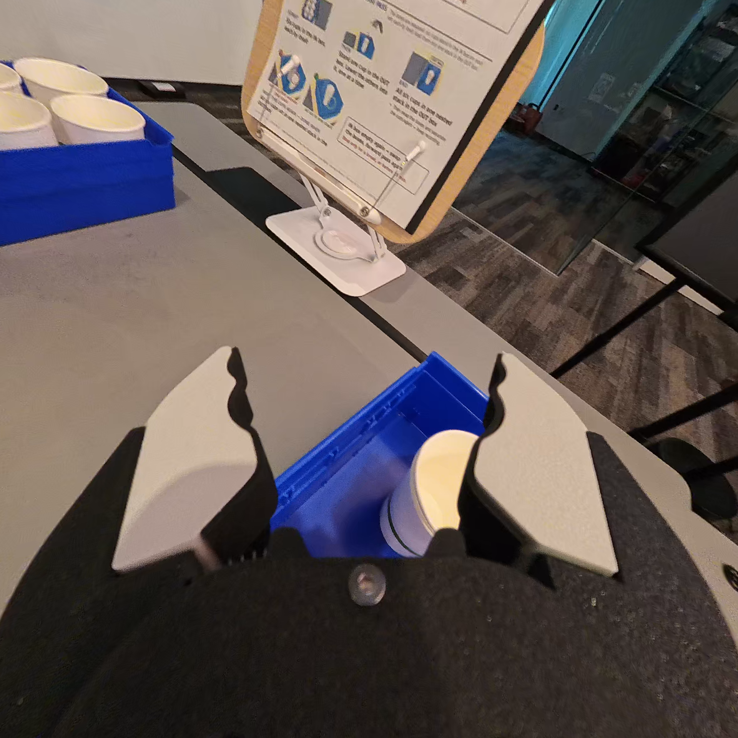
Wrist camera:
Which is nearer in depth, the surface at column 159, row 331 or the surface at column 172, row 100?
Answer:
surface at column 159, row 331
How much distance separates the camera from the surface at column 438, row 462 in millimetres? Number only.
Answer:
229
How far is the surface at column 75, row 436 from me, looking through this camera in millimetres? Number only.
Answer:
274
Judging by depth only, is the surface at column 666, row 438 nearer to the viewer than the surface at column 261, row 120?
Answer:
no
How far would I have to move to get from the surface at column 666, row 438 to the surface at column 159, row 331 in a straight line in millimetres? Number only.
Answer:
2094
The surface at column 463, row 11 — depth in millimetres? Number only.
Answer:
293
